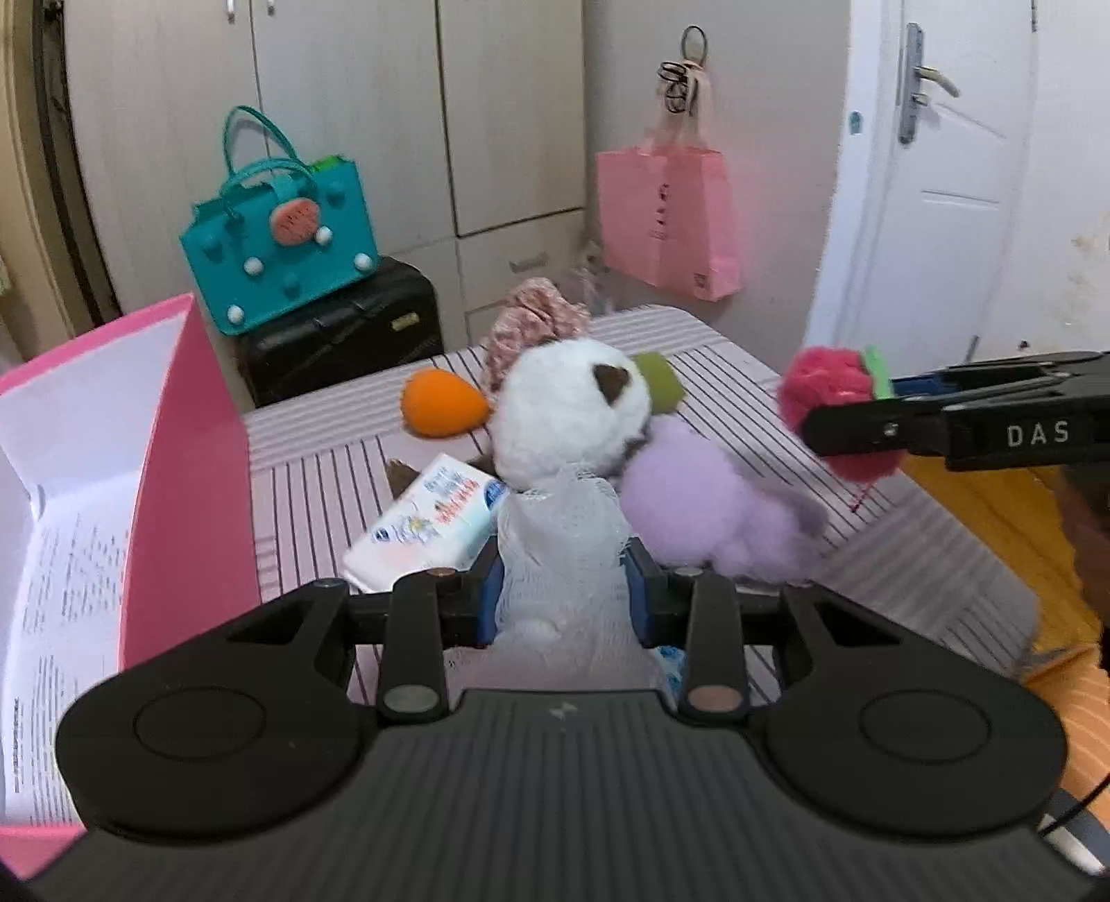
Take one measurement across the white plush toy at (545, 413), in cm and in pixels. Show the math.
Physical span ≈ 8.1 cm
Edges: (488, 425), (650, 394)
Apparent span = √((650 − 488)² + (425 − 394)²) = 165 px
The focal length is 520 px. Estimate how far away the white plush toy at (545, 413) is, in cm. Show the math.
Distance = focal length × physical span / apparent span = 520 × 8.1 / 165 = 25.5 cm
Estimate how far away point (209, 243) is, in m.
0.589
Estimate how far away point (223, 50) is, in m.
0.548
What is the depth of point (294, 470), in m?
0.286
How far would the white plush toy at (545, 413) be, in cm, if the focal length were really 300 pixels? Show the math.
Distance = focal length × physical span / apparent span = 300 × 8.1 / 165 = 14.7 cm
